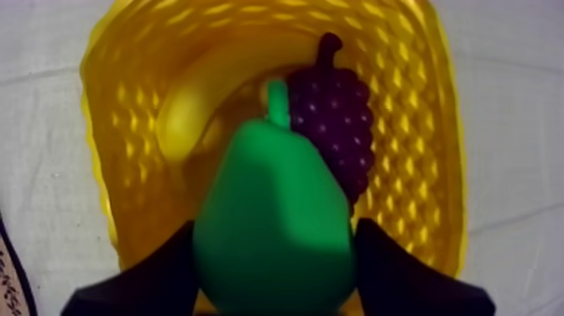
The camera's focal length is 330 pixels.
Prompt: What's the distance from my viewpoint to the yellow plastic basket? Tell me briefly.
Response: Depth: 0.147 m.

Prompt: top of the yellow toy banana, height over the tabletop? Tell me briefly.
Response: It reaches 0.042 m.

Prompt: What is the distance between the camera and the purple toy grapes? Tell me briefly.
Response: Estimated at 0.192 m.

